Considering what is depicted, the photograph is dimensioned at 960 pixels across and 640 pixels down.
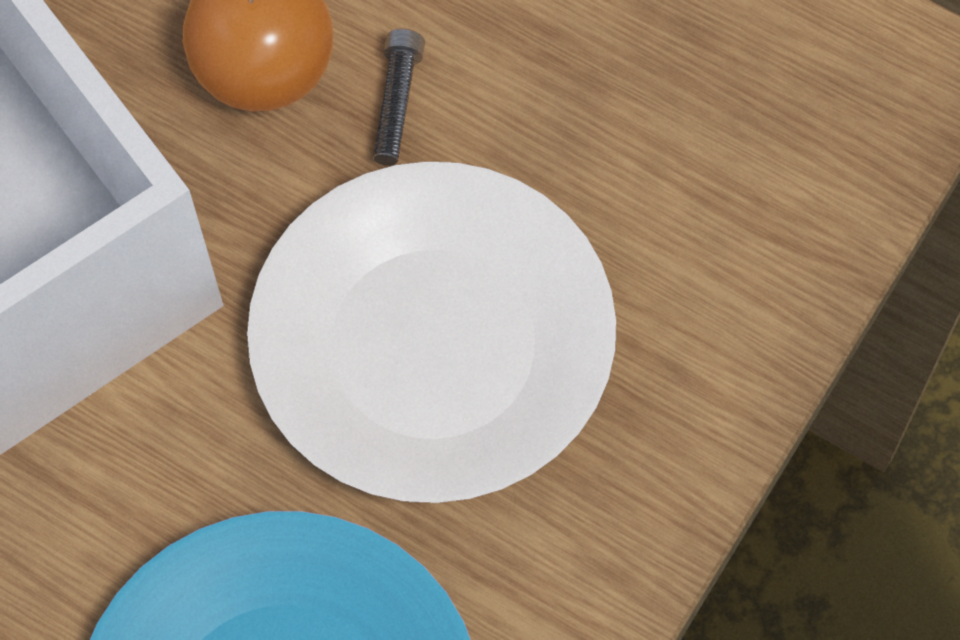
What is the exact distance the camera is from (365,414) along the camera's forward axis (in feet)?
3.312

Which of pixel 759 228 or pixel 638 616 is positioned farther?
pixel 759 228

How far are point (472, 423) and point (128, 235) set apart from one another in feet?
0.595

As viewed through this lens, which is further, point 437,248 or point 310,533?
point 437,248

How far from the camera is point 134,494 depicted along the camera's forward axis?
3.284 feet

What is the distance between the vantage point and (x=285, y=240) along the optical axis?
1022mm

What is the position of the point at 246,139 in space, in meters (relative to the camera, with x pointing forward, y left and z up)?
(1.067, 0.109, 0.084)

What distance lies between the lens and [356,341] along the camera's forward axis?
40.28 inches

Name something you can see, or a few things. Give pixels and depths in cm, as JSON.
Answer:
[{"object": "plate", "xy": [431, 332], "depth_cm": 102.4}]

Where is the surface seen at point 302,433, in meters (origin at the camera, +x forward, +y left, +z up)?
(0.989, 0.077, -0.049)

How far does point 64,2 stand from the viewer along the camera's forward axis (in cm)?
109.7

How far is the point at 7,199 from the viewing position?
105.3cm

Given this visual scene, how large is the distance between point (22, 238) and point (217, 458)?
14.1 cm

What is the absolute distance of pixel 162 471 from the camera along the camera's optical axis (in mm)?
1005

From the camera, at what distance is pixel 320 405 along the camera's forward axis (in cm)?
100.4

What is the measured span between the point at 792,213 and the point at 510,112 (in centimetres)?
14.0

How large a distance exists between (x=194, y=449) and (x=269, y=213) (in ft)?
0.389

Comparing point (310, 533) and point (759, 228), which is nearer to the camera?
point (310, 533)
